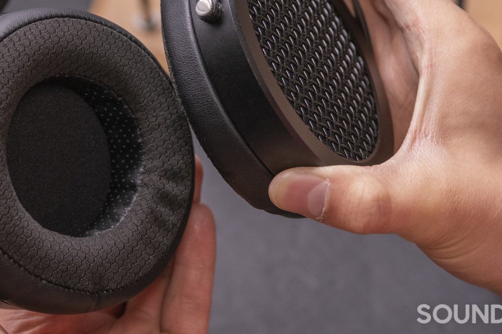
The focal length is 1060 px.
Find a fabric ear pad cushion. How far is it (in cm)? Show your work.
Position in the image: (59, 159)
Edge pixels: (20, 12), (96, 307)
Span in the image = sqrt((96 - 20)^2 + (307 - 12)^2) = 305 px
Physical span: about 9.7 cm
Distance from the camera = focal length * physical span / span in the image = 1060 * 9.7 / 305 = 33.7 cm
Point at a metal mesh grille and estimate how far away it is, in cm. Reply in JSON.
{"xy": [311, 55], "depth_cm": 34.8}
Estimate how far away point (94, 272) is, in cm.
32.9
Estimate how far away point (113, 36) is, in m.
0.347
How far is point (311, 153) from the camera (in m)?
0.318
